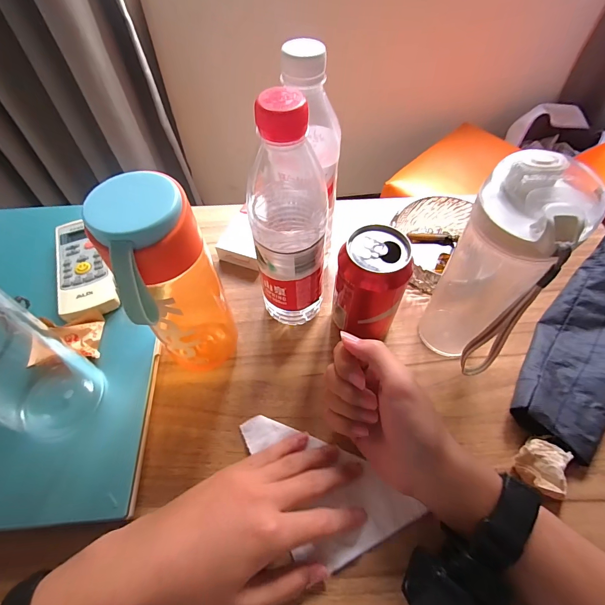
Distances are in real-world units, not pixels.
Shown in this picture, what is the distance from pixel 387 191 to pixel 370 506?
0.878m

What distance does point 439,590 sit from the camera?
211 millimetres

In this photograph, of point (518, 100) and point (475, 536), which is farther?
point (518, 100)

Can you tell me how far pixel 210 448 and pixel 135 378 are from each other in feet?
0.312

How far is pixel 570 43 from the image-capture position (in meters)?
1.118

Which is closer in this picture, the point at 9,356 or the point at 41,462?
the point at 41,462

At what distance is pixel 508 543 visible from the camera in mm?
220

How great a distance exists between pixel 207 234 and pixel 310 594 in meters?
0.387

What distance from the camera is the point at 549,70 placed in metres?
1.198

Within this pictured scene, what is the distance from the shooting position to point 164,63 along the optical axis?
3.169ft

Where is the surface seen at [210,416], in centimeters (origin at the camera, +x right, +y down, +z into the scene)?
(-8.7, 10.7, 32.7)

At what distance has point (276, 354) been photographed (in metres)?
0.361

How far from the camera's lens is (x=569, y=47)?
112.6 cm

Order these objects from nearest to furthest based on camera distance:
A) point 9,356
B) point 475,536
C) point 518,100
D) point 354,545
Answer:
point 475,536
point 354,545
point 9,356
point 518,100

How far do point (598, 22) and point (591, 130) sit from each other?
0.996 ft

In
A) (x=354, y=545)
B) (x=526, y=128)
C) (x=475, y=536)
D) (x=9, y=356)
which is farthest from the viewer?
(x=526, y=128)

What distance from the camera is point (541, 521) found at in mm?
226

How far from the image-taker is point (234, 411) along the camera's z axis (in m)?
0.327

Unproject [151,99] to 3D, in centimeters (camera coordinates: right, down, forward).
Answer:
(-40.4, -54.3, 92.4)

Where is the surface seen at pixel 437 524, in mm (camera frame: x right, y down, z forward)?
(104, 172, 268)

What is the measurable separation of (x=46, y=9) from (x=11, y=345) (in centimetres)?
78.0

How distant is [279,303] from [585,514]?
30.9 cm

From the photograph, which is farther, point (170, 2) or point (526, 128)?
point (526, 128)
